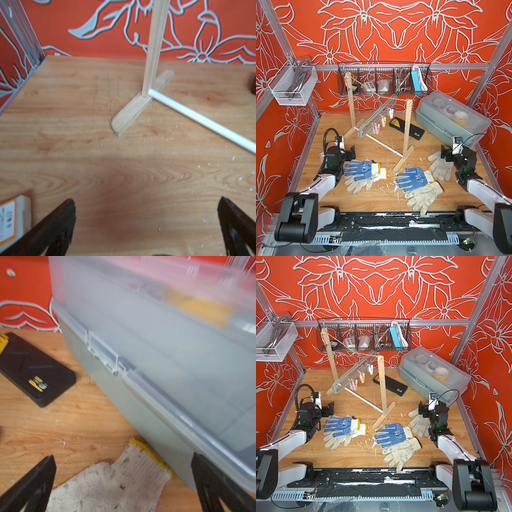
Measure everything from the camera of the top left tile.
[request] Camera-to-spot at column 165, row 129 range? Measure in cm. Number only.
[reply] 26.7
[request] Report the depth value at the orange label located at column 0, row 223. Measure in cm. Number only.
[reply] 18.2
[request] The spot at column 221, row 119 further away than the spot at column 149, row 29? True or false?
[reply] false
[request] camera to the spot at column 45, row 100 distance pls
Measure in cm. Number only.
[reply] 32.3
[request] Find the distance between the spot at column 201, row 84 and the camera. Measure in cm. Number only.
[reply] 33.8
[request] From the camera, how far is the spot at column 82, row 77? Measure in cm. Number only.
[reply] 36.9
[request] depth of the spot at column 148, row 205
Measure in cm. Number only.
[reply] 19.5
